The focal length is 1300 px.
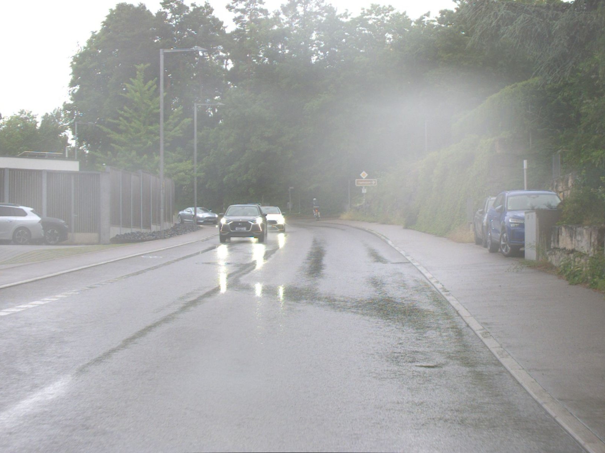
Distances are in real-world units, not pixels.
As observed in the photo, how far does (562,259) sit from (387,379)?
16.0m

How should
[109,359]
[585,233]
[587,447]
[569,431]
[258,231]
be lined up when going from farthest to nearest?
[258,231]
[585,233]
[109,359]
[569,431]
[587,447]

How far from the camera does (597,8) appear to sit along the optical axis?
1052 inches

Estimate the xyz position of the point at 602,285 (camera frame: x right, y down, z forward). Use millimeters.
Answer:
(4867, 960, 21083)

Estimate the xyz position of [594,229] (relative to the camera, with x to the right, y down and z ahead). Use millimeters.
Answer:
(5384, 49, 23961)

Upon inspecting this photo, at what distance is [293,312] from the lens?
18.5 meters

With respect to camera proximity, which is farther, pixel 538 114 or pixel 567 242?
pixel 538 114

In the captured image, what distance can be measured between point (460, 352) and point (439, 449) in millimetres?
5598

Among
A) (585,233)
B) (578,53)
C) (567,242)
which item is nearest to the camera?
(585,233)

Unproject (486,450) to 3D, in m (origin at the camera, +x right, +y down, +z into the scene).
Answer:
(1.18, 1.43, 8.34)

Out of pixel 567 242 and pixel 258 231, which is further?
pixel 258 231

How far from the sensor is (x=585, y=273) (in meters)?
23.2

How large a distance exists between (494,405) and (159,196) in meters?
53.1

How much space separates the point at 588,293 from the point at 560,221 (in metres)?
7.90

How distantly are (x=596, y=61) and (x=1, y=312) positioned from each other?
15.4 m

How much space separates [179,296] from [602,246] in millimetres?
7442

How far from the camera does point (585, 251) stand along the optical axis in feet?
80.5

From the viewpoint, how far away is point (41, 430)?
8708 mm

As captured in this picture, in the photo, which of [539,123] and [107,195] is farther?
[107,195]

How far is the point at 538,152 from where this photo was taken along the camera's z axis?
4561cm

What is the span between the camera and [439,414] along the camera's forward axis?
9.69 meters

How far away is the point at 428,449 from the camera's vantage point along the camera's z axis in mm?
8285

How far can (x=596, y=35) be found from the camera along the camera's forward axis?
28027 millimetres
